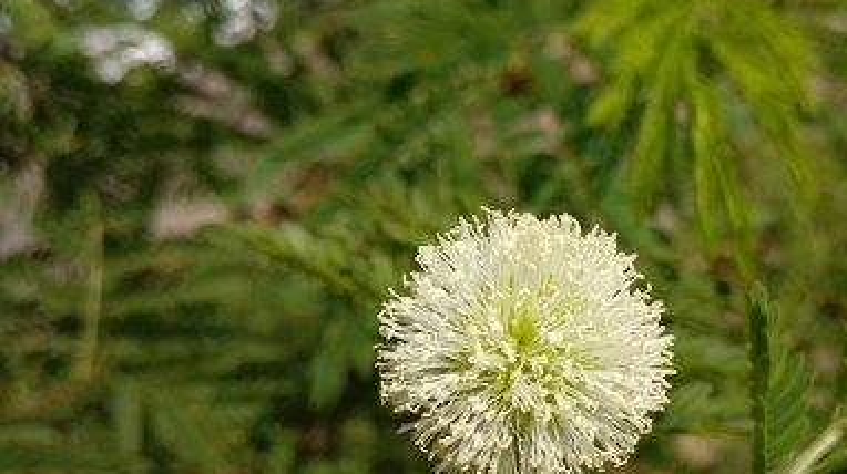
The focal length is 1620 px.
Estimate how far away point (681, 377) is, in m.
0.14
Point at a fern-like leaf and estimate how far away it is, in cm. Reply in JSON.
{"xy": [774, 388], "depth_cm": 11.3}
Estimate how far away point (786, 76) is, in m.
0.14
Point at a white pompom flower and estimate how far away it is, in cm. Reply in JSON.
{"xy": [524, 353], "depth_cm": 11.7}
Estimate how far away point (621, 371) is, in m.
0.12
